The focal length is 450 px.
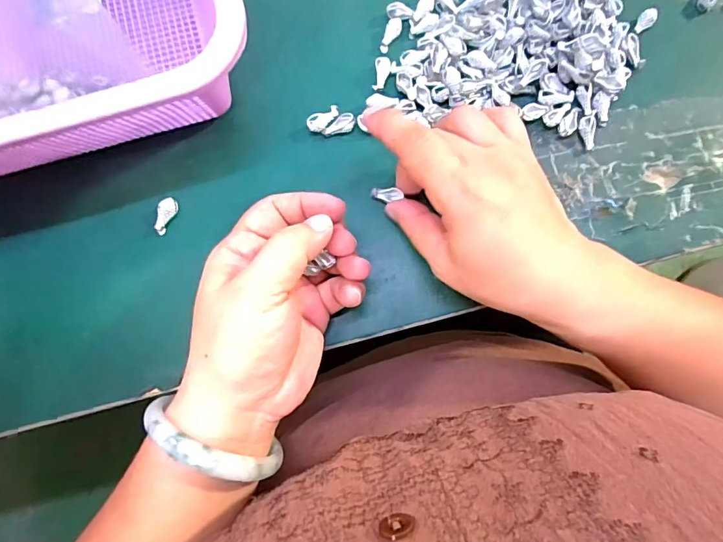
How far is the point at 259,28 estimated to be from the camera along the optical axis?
301 mm

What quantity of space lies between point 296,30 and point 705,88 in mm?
269

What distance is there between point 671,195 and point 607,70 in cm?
8.7

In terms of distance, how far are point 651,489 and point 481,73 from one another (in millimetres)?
240

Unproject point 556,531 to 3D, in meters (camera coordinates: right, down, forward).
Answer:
(0.063, 0.084, 0.141)

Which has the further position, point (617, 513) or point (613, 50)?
point (613, 50)

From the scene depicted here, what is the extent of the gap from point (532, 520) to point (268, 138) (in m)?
0.245

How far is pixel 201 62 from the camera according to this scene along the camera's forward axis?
20.9 centimetres

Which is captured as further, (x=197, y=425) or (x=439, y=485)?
(x=197, y=425)

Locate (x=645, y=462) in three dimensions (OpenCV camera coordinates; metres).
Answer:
(0.099, 0.067, 0.152)

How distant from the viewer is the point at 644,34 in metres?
0.281

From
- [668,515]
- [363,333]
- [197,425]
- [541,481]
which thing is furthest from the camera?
[363,333]

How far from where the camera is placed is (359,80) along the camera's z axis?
0.943 feet

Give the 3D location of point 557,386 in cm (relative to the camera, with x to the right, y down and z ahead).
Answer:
(11.7, 6.9, 26.1)

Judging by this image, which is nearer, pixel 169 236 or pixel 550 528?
pixel 550 528

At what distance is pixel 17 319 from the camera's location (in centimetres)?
27.8

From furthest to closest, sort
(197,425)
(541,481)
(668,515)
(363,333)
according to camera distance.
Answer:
(363,333) → (197,425) → (541,481) → (668,515)

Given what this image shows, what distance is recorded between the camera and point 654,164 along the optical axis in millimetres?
268

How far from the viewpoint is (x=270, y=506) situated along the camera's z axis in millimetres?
184

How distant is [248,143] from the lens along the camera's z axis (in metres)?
0.286

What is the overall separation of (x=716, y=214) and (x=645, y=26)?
0.420ft

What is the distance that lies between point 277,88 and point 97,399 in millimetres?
220

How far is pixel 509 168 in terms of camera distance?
206 mm
